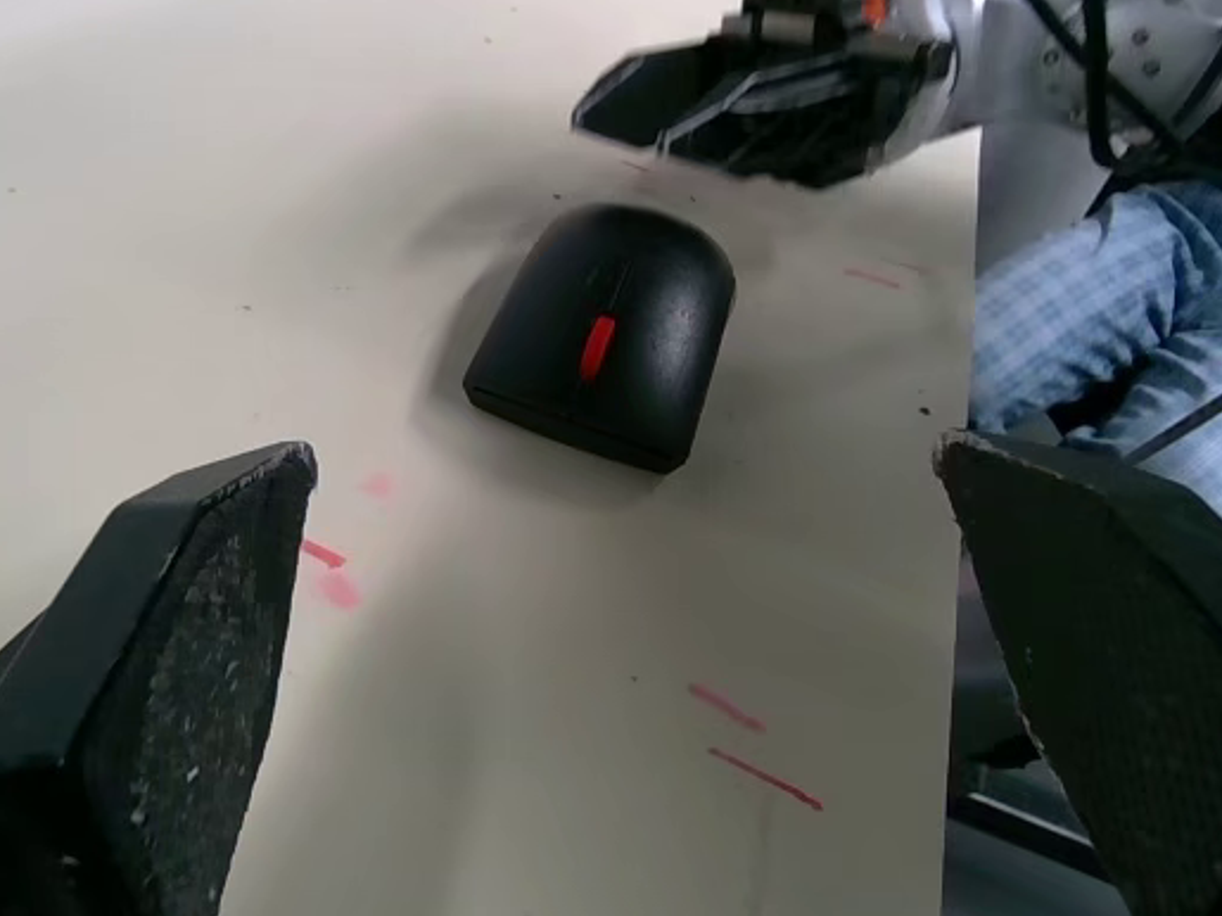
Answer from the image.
Q1. Teleop here, how wide is the mouse so I can set the jaws, in centimetres? Tell me briefly.
A1. Around 5.9 cm, I'd say.

Q2. i need the depth for the mouse
Use centimetres. Tell me briefly.
A2. Somewhere near 23.4 cm.

